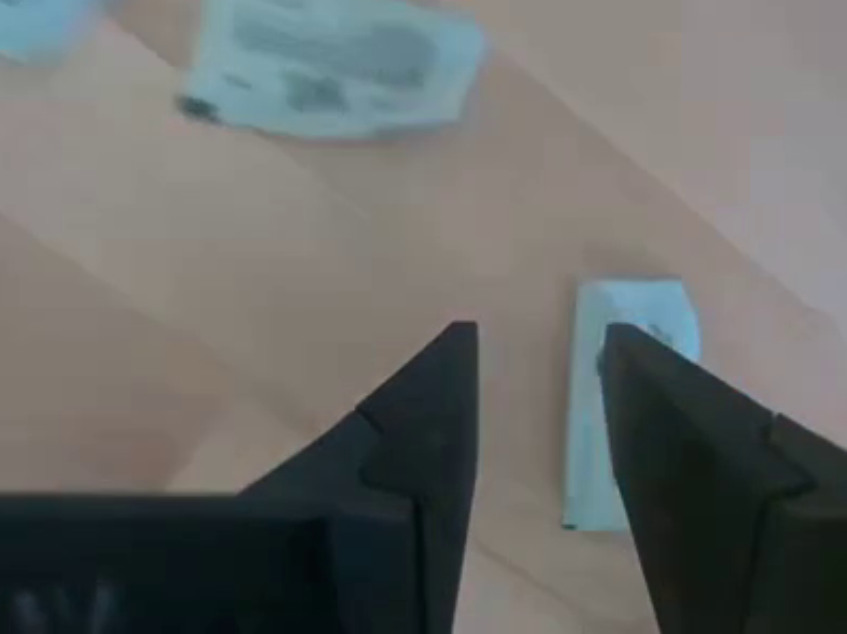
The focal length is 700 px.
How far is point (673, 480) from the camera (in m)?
0.073
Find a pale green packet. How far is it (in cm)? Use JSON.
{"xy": [329, 63], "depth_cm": 14.3}
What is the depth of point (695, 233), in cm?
15.6
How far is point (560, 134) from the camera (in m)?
0.151
